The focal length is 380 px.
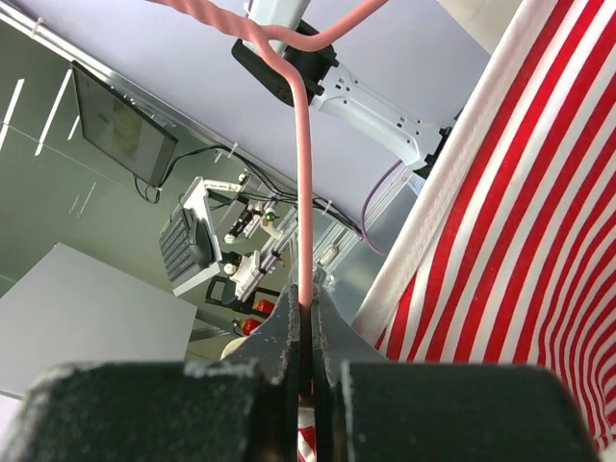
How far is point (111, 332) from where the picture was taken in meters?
2.55

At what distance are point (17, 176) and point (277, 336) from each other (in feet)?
9.90

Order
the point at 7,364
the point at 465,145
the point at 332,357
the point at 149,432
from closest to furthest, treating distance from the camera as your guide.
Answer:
the point at 149,432 → the point at 332,357 → the point at 465,145 → the point at 7,364

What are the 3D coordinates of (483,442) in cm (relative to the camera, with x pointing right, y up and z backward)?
(1.3, -1.6, -2.9)

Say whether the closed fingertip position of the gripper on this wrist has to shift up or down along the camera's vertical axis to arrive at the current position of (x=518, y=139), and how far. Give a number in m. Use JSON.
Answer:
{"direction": "up", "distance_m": 0.049}

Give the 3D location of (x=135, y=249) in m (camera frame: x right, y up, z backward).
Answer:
(-1.290, -0.106, -2.741)

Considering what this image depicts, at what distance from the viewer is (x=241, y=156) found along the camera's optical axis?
0.88 meters

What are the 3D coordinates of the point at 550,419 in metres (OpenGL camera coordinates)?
(0.019, -0.015, -0.030)

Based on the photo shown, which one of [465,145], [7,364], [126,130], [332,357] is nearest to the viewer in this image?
[332,357]

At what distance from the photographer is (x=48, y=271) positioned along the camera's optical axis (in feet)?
8.60

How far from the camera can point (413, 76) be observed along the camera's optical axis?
0.82m

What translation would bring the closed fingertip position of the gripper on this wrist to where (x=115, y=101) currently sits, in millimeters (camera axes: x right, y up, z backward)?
(-360, 267, -541)

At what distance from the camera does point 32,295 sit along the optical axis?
8.009 ft

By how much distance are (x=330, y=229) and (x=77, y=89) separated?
2.347 feet

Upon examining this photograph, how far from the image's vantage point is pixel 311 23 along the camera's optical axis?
761 mm

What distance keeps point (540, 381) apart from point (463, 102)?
0.94 m

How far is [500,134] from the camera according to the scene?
114 millimetres

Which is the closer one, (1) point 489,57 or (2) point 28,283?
(1) point 489,57

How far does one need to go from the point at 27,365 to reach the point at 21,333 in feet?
0.70

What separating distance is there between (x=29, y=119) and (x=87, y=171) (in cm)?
48.3

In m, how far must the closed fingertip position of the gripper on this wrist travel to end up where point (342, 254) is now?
0.87

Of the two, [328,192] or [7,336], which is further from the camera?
[7,336]

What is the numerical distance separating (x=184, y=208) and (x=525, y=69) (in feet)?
2.71

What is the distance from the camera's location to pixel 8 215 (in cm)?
254.2

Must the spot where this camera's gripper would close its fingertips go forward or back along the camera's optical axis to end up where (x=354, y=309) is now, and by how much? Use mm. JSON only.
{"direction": "forward", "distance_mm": 676}

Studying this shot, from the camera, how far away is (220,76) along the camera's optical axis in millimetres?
803

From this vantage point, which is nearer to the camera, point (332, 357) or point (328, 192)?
point (332, 357)
